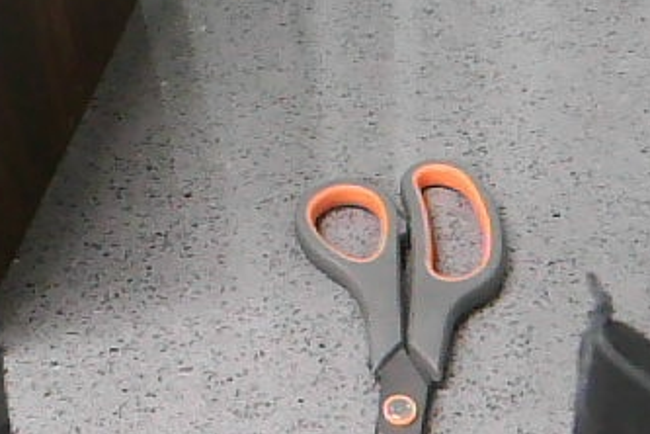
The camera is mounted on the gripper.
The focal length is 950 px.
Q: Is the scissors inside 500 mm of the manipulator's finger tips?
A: Yes.
